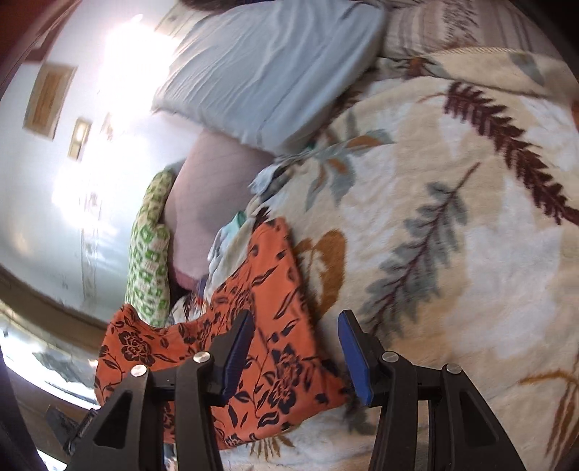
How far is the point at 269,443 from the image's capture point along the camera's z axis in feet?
0.638

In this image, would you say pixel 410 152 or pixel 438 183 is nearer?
pixel 438 183

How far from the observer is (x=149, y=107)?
0.506 metres

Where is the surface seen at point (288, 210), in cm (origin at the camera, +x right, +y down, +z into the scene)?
(-0.8, -7.2, 35.1)

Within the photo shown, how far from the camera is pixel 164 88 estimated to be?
0.362m

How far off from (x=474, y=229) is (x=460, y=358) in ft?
0.301

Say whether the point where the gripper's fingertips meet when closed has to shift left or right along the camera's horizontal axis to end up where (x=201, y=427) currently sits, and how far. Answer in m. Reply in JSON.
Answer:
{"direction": "left", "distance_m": 0.027}

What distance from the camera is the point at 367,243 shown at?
20.8cm

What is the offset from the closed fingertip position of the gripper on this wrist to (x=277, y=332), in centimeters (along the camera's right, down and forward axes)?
(-1.7, 4.1, 8.8)

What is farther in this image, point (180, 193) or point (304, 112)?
point (180, 193)

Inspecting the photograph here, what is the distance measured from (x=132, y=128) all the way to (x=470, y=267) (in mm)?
919

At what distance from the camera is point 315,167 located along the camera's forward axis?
0.323m

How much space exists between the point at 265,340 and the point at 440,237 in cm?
20.2

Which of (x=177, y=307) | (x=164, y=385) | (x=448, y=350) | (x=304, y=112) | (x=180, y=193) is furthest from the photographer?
(x=177, y=307)

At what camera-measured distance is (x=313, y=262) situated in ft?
0.878

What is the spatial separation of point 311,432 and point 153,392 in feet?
0.582

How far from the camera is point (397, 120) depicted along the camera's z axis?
216 mm

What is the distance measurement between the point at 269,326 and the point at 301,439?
131mm

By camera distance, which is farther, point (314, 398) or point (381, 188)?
point (381, 188)

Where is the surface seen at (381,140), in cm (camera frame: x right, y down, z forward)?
(10.6, -13.9, 22.8)

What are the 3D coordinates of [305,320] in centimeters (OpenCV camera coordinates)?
(1.1, 5.9, 19.8)

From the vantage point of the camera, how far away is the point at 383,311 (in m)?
0.170

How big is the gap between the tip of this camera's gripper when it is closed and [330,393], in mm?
78

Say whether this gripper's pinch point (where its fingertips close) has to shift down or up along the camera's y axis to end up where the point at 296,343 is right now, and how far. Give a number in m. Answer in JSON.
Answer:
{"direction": "down", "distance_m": 0.043}

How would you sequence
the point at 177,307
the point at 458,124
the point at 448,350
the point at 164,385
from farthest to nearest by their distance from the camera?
the point at 177,307
the point at 458,124
the point at 448,350
the point at 164,385

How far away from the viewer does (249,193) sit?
471 millimetres

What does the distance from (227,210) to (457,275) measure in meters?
0.470
